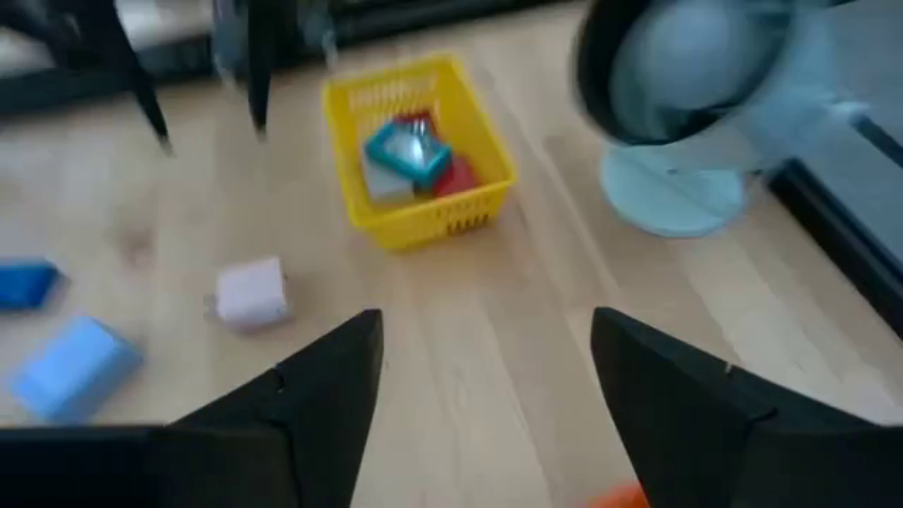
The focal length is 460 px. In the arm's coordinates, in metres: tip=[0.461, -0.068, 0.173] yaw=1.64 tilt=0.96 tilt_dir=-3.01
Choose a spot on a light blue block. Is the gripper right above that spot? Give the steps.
Light blue block: at (64, 383)
Going straight down, the gripper lands at: (494, 465)
Gap right in the image ≈ -0.264 m
Gap up in the image ≈ 0.042 m
Image right, in the arm's axes = (cos(yaw), sin(yaw)) = (cos(1.64), sin(1.64)) = (-0.069, 0.998)
Image up, in the arm's axes = (-sin(yaw), cos(yaw)) = (-0.998, -0.069)
Move = gap right × image right + gap up × image up = -0.264 × (-0.069, 0.998) + 0.042 × (-0.998, -0.069) = (-0.024, -0.266) m
Target = tip + move = (0.461, -0.068) + (-0.024, -0.266) = (0.437, -0.334) m
Distance to move = √((-0.024)² + (-0.266)²) = 0.267 m
Lined up (within 0.02 m)? 0.267 ≥ 0.02, so no
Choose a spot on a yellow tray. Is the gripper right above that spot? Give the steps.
Yellow tray: at (421, 85)
Going straight down, the gripper lands at: (494, 465)
Gap right in the image ≈ -0.049 m
Gap up in the image ≈ 0.294 m
Image right, in the arm's axes = (cos(yaw), sin(yaw)) = (cos(1.64), sin(1.64)) = (-0.069, 0.998)
Image up, in the arm's axes = (-sin(yaw), cos(yaw)) = (-0.998, -0.069)
Move = gap right × image right + gap up × image up = -0.049 × (-0.069, 0.998) + 0.294 × (-0.998, -0.069) = (-0.290, -0.069) m
Target = tip + move = (0.461, -0.068) + (-0.290, -0.069) = (0.171, -0.137) m
Distance to move = √((-0.290)² + (-0.069)²) = 0.298 m
Lined up (within 0.02 m)? 0.298 ≥ 0.02, so no
